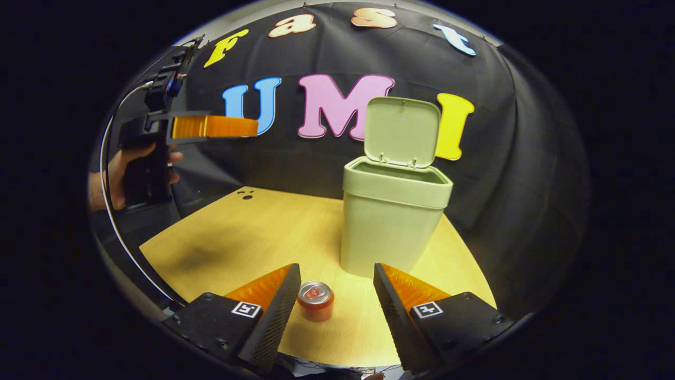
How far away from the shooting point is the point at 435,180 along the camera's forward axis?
0.345 m

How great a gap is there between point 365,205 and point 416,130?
10.80 inches

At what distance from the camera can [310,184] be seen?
0.770 metres

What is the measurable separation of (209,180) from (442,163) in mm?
1185

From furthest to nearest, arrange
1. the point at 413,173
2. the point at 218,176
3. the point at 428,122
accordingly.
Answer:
the point at 218,176 → the point at 413,173 → the point at 428,122

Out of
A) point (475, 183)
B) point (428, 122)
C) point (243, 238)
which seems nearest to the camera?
point (428, 122)

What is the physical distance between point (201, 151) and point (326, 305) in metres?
1.022

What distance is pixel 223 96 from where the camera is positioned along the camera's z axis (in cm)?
49.5

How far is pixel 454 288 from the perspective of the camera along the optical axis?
0.291 metres

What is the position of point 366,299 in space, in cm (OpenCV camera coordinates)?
(6.0, 25.8, 29.9)

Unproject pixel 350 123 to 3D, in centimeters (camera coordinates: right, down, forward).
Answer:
(4.4, -29.8, 56.9)

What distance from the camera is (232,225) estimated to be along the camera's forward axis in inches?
21.18

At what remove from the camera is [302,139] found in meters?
0.641

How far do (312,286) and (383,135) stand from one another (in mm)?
421

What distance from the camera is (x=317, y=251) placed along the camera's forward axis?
0.457 m

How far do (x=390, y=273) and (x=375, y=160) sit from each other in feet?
1.259

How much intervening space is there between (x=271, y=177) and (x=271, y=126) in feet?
0.933

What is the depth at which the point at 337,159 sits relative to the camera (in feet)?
2.190

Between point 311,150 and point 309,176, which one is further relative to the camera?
point 309,176

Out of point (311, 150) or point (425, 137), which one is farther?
point (311, 150)

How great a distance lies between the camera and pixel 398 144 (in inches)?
16.28

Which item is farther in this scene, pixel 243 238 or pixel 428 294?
pixel 243 238

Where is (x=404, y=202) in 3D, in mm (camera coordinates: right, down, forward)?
(107, 14, 261)
